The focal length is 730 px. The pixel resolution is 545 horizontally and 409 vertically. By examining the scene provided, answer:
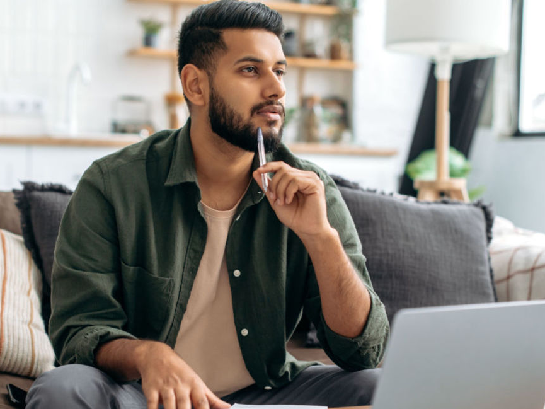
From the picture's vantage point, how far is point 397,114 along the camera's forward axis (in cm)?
486

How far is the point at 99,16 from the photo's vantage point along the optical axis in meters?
4.41

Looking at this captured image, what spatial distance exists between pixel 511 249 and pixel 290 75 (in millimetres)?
2984

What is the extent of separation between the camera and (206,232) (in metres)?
1.46

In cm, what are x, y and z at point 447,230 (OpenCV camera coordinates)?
(49, 7, 206)

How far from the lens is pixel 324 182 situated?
61.1 inches

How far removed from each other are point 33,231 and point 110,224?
0.58 meters

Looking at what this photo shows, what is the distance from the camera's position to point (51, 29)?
4.28 metres

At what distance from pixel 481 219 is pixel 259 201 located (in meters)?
0.92

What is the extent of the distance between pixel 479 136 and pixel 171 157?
3.57 meters

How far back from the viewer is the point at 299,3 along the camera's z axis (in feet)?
15.5

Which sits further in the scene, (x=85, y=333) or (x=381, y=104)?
(x=381, y=104)

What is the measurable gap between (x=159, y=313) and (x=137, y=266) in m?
0.10

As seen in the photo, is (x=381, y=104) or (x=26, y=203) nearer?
(x=26, y=203)

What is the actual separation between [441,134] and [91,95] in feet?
7.73

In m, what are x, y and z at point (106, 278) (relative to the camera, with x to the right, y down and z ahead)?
(-0.30, 0.14, 1.33)

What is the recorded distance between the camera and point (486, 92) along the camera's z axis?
4.62 meters

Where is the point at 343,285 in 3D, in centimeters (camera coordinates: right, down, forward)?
(13, 15, 133)

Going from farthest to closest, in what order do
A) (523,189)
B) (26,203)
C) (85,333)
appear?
(523,189) > (26,203) > (85,333)

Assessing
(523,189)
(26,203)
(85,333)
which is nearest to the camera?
(85,333)

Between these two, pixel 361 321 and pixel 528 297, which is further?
pixel 528 297

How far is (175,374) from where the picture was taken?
1.07 m

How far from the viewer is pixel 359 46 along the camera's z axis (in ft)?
15.7
